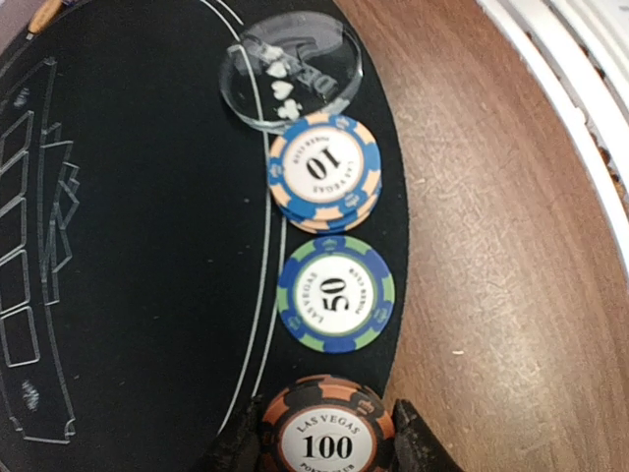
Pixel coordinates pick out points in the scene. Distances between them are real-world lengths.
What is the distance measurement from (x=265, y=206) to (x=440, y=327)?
0.079m

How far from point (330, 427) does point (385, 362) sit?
0.036m

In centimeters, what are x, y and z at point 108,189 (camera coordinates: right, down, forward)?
(-10.6, -2.8, 13.8)

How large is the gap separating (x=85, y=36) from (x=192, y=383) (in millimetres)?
241

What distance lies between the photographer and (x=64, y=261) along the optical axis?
0.138 metres

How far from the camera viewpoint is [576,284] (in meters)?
0.104

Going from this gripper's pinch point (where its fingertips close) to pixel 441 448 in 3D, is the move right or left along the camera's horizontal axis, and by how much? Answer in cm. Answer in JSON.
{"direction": "right", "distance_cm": 2.6}

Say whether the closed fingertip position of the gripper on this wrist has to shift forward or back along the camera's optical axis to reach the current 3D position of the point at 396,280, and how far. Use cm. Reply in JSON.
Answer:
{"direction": "forward", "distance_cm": 1.9}

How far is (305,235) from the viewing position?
0.120m

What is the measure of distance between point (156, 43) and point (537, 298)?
0.734ft

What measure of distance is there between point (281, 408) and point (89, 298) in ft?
0.379

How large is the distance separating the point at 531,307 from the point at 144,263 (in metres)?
0.158

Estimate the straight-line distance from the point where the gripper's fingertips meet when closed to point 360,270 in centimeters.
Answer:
4.9

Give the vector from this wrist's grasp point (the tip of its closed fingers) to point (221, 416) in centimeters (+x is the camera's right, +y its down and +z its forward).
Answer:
(-4.2, 1.5, 2.3)

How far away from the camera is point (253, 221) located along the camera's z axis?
0.405ft

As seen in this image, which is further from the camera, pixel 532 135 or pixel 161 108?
pixel 161 108

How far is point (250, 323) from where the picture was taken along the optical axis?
4.68 inches

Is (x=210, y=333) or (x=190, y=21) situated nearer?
(x=210, y=333)

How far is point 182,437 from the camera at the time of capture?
0.386 ft

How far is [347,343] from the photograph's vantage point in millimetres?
106

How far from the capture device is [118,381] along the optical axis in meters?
0.125

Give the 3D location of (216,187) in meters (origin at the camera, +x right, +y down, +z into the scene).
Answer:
(-0.043, -0.024, 0.128)

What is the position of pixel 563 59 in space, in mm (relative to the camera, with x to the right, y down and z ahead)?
(116, -90, 113)

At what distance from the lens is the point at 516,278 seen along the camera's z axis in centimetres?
10.8

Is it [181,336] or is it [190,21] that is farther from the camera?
[190,21]
